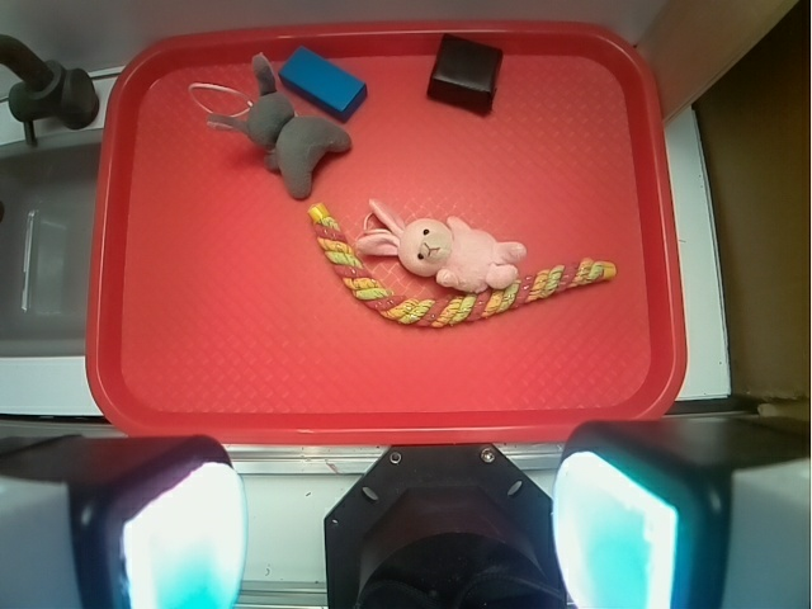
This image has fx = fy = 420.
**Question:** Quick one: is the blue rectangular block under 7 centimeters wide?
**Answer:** yes

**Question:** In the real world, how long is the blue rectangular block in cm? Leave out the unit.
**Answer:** 7

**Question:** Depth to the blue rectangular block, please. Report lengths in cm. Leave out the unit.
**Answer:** 32

